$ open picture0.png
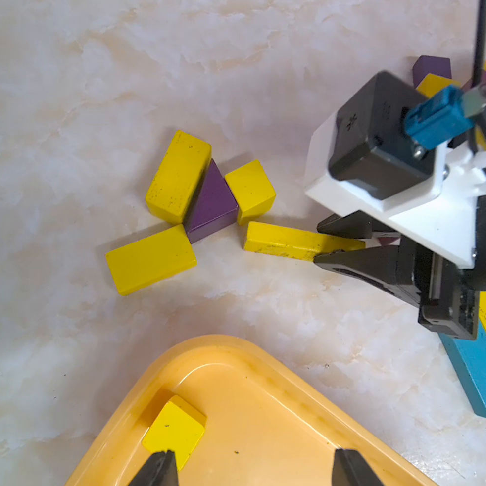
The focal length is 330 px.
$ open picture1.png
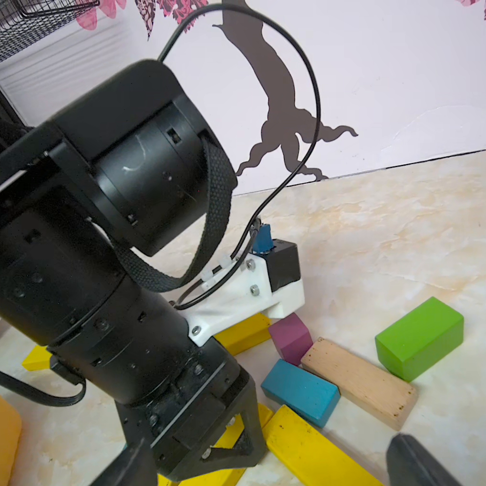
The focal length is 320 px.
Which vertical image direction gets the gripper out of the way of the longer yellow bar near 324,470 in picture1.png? up
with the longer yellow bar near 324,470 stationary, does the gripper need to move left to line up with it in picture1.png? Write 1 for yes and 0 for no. 0
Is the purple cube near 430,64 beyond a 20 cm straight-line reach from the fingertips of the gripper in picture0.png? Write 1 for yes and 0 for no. 1
